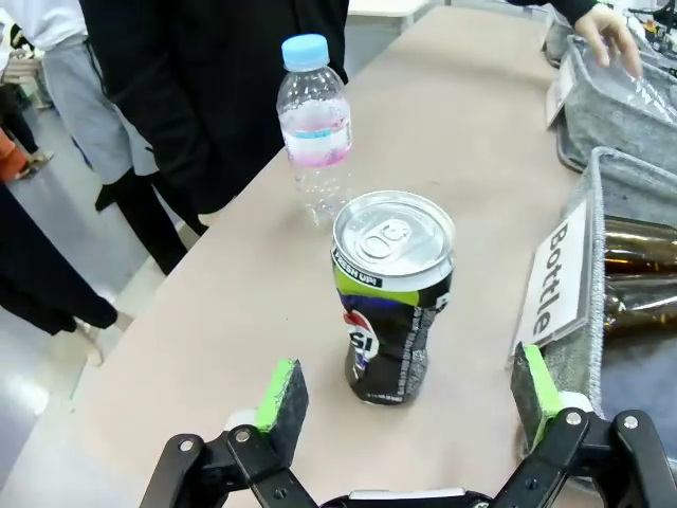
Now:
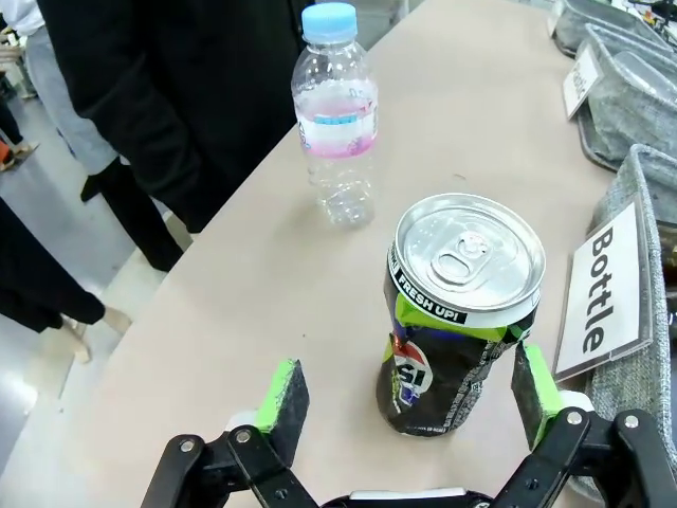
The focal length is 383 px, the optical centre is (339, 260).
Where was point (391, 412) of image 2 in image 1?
[352, 379]
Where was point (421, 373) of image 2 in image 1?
[369, 339]
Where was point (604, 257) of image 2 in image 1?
[558, 250]
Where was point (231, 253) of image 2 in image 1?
[229, 251]
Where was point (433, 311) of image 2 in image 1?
[358, 278]
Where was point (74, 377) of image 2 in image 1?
[86, 378]
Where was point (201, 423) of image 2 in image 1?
[196, 392]
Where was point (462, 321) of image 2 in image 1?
[380, 285]
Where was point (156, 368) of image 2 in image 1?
[160, 347]
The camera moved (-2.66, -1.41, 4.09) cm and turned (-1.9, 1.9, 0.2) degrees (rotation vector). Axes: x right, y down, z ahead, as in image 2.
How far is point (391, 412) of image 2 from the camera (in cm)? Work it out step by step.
Same point in image 1: (352, 379)
Lens distortion: too large to triangulate
Depth by eye ≈ 19.4 cm
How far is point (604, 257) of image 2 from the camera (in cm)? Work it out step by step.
Same point in image 1: (558, 250)
Lens distortion: too large to triangulate
Depth by eye ≈ 22.1 cm
